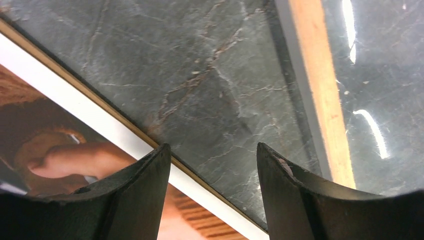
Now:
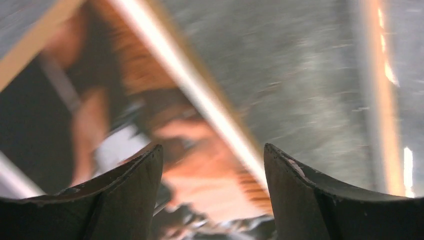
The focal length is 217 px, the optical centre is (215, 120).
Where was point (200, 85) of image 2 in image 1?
[76, 93]
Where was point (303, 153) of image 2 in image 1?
hidden
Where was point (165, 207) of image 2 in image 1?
out of view
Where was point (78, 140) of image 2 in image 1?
out of view
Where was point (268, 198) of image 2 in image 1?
[228, 232]
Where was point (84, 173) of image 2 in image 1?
out of view
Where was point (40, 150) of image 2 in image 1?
out of view
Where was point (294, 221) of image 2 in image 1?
on the gripper
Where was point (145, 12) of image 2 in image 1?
out of view
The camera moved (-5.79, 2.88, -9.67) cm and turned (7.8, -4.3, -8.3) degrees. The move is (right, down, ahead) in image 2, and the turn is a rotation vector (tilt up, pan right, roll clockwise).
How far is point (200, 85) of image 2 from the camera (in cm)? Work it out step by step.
Same point in image 1: (76, 93)
Lens distortion: small
Corrected for the turn = (76, 93) rotated by (-7.8, 4.3, 8.3) degrees = (102, 106)
Parallax in x = 102 - 200 = -98 px
Pixels from centre = 102 - 215 = -113 px
Depth = (focal length · move right - pixels from centre · move ahead) / parallax = (217 · (-5.79) - (-113) · (-9.67)) / (-98) = (-1256.43 - 1092.71) / (-98) = -2349.14 / (-98) = 24.0 cm
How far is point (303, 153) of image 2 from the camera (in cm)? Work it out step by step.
Same point in image 1: hidden, so can't triangulate
Depth ≈ 25.6 cm
